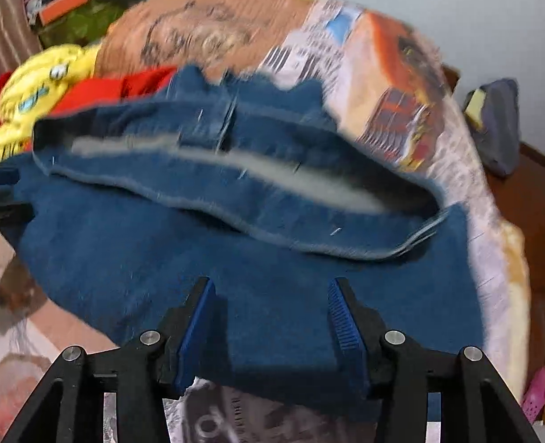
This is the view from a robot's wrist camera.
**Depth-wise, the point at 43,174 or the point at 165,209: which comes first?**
The point at 165,209 is nearer.

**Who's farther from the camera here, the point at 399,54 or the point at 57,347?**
Probably the point at 399,54.

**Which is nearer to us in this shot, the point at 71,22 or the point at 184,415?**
The point at 184,415 is nearer the lens.

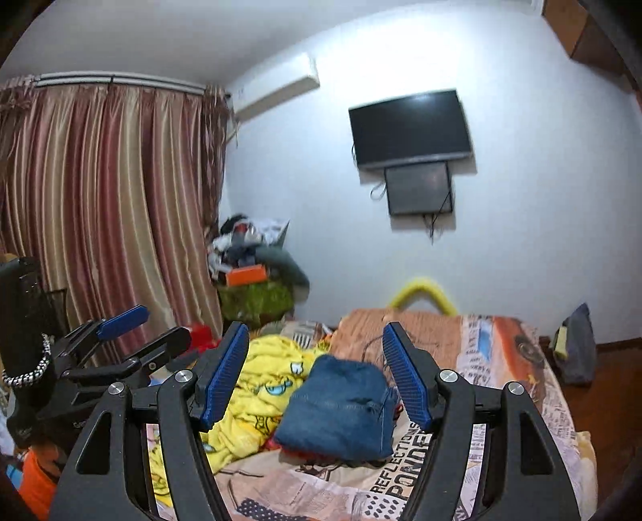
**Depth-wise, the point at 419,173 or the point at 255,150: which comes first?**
The point at 419,173 is nearer.

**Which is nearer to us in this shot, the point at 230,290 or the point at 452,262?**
The point at 452,262 is nearer the lens.

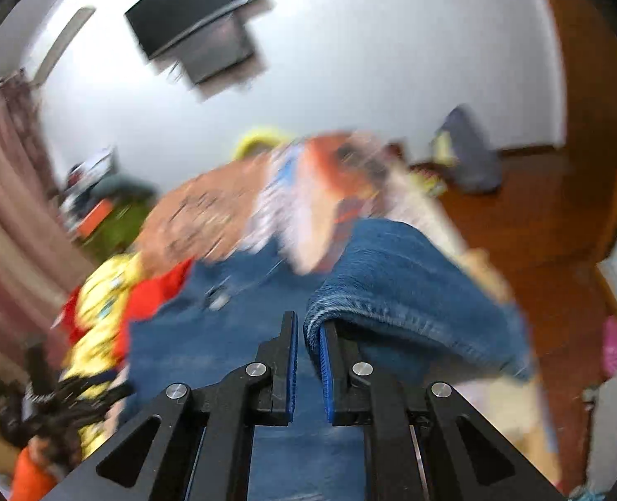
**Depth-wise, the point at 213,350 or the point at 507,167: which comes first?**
The point at 213,350 is nearer.

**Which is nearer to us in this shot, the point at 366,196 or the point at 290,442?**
The point at 290,442 is nearer the lens.

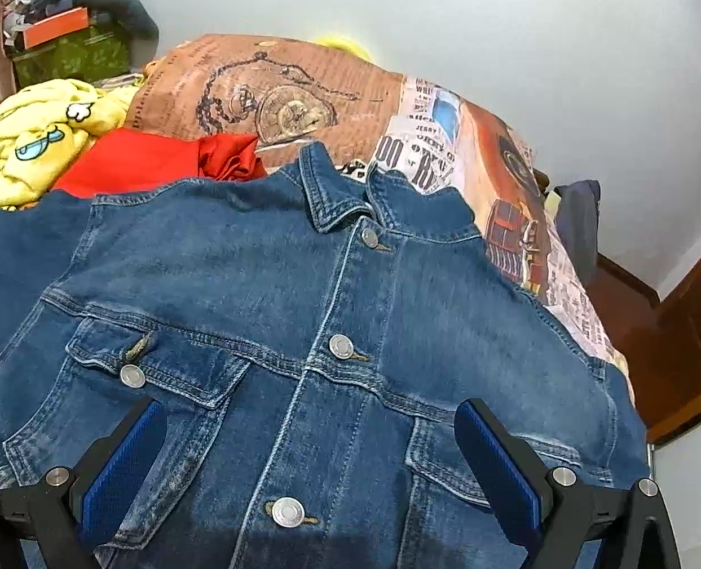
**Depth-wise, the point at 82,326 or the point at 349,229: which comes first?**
The point at 82,326 is nearer.

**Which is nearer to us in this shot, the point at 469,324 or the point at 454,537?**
The point at 454,537 is nearer the lens.

